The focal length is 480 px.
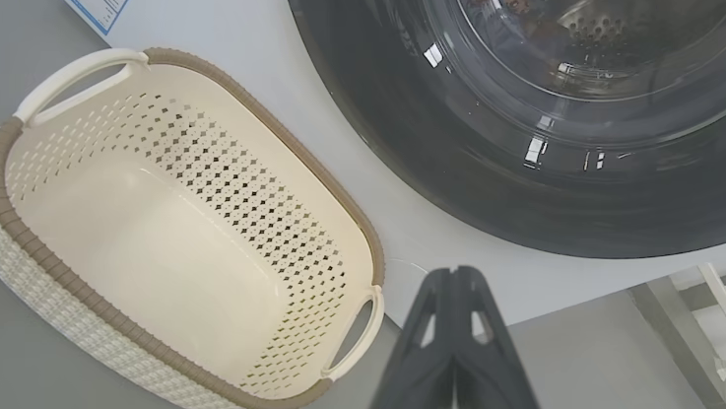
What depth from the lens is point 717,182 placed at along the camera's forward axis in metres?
0.303

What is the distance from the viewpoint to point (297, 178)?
47.0cm

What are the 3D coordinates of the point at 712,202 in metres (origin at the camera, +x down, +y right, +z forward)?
(-0.001, 0.251, 0.309)

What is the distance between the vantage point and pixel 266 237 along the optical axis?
500 mm

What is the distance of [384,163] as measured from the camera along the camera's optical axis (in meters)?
0.415

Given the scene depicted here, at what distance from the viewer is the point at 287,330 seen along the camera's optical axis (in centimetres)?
47.7

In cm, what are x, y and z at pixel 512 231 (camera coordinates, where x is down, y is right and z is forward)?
(2.2, 12.4, 39.2)

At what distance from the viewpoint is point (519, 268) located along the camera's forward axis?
1.514ft

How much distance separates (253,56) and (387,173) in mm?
148

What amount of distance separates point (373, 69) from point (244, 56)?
0.389ft

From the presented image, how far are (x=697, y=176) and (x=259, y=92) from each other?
362mm

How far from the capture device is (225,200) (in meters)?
0.491

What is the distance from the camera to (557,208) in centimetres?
37.1

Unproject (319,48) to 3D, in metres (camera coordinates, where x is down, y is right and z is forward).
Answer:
(-0.114, -0.031, 0.363)

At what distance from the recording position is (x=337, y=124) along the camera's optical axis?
434 millimetres

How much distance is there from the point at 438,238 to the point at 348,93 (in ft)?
0.567

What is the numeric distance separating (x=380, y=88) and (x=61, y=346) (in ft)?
1.055
